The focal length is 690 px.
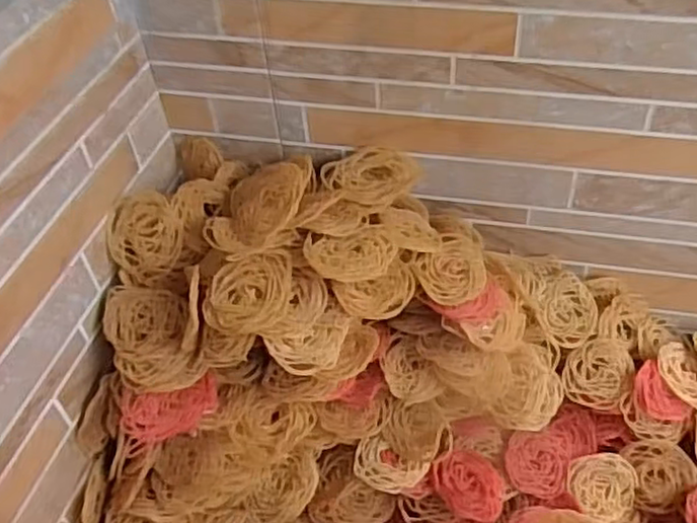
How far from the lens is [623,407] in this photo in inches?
22.77

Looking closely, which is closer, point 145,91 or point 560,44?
point 560,44

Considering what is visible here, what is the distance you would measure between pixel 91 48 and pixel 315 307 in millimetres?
240

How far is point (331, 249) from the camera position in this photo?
0.494 m

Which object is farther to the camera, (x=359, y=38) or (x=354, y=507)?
(x=354, y=507)

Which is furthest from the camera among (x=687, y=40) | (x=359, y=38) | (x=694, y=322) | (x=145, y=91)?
(x=694, y=322)

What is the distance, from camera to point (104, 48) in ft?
1.658

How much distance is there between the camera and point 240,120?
59.5cm

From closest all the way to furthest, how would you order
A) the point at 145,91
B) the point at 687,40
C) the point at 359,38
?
the point at 687,40, the point at 359,38, the point at 145,91

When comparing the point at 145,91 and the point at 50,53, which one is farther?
the point at 145,91

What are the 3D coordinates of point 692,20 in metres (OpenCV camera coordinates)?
(0.226, -0.157, 0.433)

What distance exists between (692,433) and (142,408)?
0.446m

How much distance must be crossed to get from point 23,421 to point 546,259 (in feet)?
1.398

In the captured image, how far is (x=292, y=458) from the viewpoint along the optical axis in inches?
22.57

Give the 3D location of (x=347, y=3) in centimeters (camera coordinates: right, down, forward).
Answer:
(0.1, -18.2, 48.3)

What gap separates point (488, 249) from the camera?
62.1 centimetres

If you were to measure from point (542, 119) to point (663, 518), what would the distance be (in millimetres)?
358

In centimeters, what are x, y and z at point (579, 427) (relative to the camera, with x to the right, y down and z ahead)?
(20.2, 14.3, 59.1)

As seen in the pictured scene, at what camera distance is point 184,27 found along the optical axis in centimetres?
53.8

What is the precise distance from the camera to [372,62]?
51.3cm

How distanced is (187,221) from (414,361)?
0.689 ft

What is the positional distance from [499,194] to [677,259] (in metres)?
0.166

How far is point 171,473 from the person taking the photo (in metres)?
0.560
